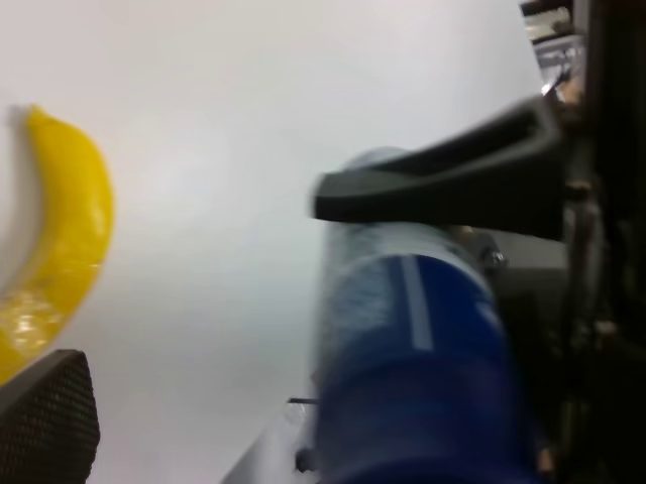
The gripper's remaining advance to be level with the banana at (x=59, y=272) is 189 mm.
The side-to-side move that centers the gripper on the banana at (x=59, y=272) is 139 mm to the left.
